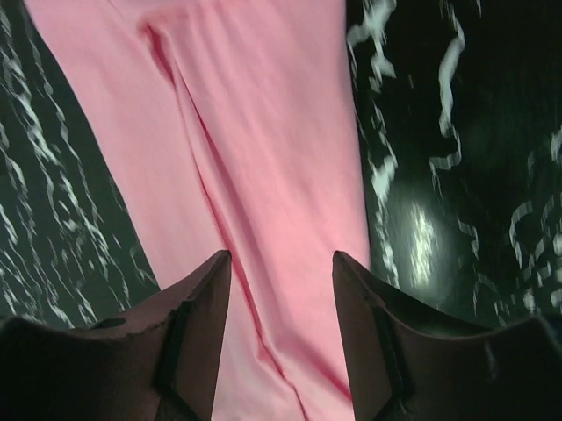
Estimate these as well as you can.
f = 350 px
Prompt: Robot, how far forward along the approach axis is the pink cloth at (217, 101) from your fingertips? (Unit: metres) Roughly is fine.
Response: That'd be 0.13 metres.

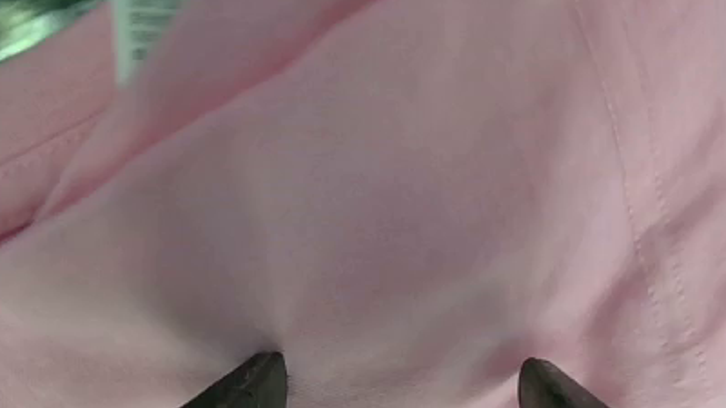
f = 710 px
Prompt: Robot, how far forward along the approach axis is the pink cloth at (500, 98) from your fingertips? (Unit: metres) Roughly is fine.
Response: That'd be 0.03 metres.

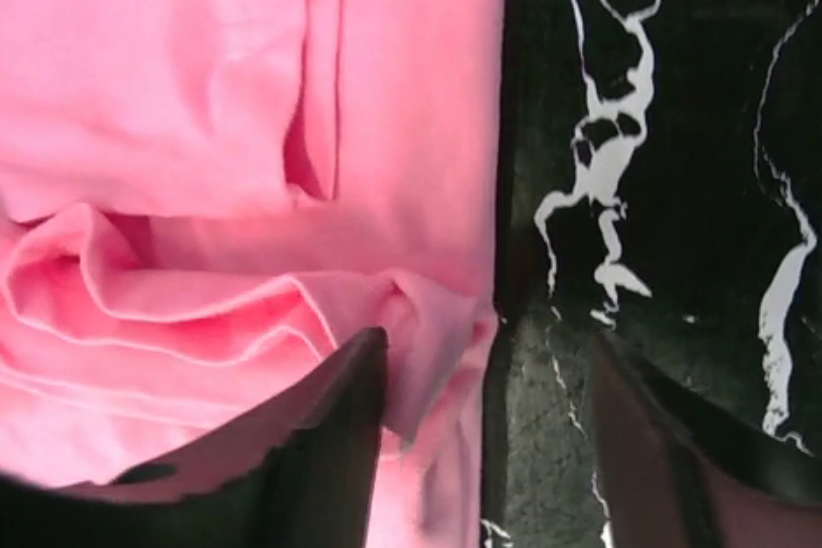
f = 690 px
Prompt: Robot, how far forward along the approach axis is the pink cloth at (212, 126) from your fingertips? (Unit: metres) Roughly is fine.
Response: That'd be 0.05 metres.

